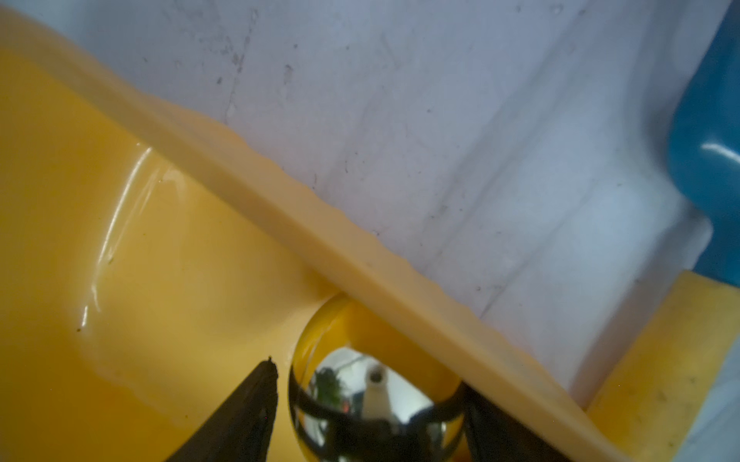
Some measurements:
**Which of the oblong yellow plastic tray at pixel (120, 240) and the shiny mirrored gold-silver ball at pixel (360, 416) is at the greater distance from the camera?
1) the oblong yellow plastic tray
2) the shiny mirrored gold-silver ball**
1

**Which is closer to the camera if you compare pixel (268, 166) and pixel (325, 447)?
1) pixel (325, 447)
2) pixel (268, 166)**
1

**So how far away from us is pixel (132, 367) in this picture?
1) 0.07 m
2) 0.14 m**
2

